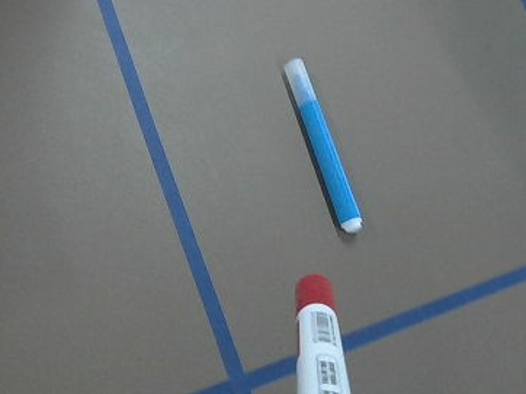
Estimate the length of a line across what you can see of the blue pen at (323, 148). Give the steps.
Actual size ≈ 13.7 cm
Edges: (291, 59), (354, 231)
Size in pixels = √((354 - 291)² + (231 - 59)²) = 183 px
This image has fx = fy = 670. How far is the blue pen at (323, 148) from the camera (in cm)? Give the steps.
Depth = focal length · actual size / size in pixels = 670 · 13.7 / 183 = 50.2 cm
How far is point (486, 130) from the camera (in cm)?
55.9
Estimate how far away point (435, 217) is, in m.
0.501
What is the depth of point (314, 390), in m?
0.172
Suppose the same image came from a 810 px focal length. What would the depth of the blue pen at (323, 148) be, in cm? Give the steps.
Depth = focal length · actual size / size in pixels = 810 · 13.7 / 183 = 60.6 cm
